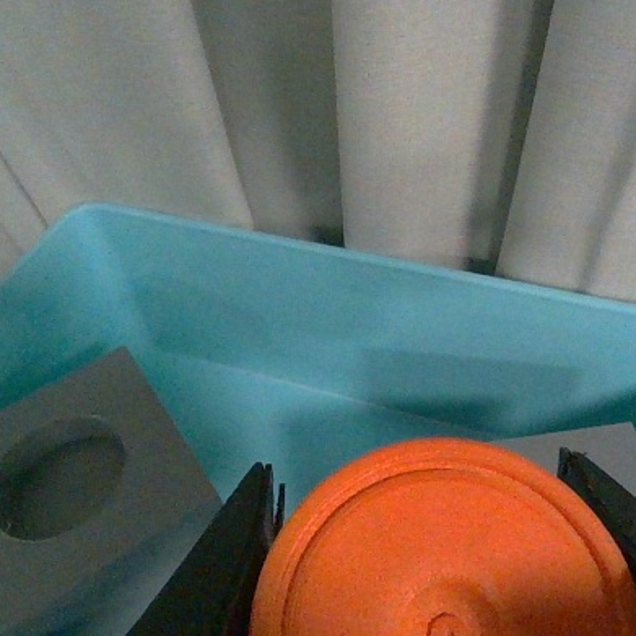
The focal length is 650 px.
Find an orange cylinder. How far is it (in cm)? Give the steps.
Pixel: (451, 583)
Edges: (262, 575), (630, 575)
Apparent size = 630 - 262 = 368 px
Physical size ~ 4.4 cm
Depth = focal length * physical size / apparent size = 650 * 4.4 / 368 = 7.8 cm
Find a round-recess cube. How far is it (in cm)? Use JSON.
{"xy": [60, 506], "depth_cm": 23.5}
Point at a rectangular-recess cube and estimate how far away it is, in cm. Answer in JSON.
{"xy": [622, 459], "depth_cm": 22.2}
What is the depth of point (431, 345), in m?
0.292
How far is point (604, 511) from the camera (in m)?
0.082
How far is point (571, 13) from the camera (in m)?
0.179
